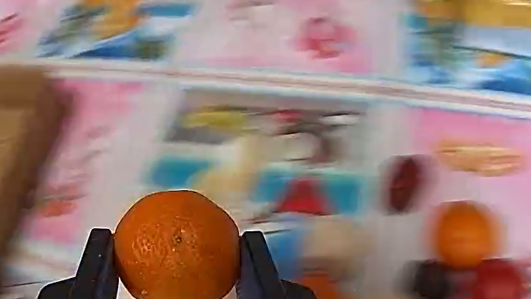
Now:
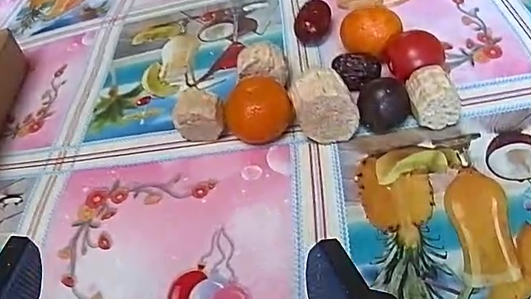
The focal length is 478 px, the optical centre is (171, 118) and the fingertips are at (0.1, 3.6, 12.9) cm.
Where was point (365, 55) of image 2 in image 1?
[449, 271]
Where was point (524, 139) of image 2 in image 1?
out of view
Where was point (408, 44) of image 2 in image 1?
[495, 279]
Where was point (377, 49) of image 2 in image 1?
[464, 267]
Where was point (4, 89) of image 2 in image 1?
[31, 143]
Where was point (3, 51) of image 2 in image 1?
[37, 103]
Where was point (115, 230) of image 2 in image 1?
out of view
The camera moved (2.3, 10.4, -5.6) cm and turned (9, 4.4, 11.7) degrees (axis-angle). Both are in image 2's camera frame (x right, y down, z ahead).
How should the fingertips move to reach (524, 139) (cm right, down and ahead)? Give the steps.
Same point in image 1: out of view, so can't triangulate
Depth by eye ≈ 17.8 cm
Right of the camera ≈ 16.4 cm
Down from the camera ≈ 1.0 cm
From the fingertips = (right, down, depth) − fingertips = (16.4, 1.0, 17.8) − (0.1, 3.6, 12.9) = (16.3, -2.6, 4.9) cm
Between the fingers? no
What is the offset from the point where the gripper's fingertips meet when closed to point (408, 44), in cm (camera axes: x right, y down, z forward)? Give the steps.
Same point in image 1: (495, 279)
Lens distortion: too large to triangulate
Depth by eye ≈ 21.7 cm
Right of the camera ≈ 11.9 cm
Down from the camera ≈ -3.7 cm
From the fingertips = (right, down, depth) − fingertips = (11.9, -3.7, 21.7) − (0.1, 3.6, 12.9) = (11.8, -7.3, 8.8) cm
Between the fingers? no
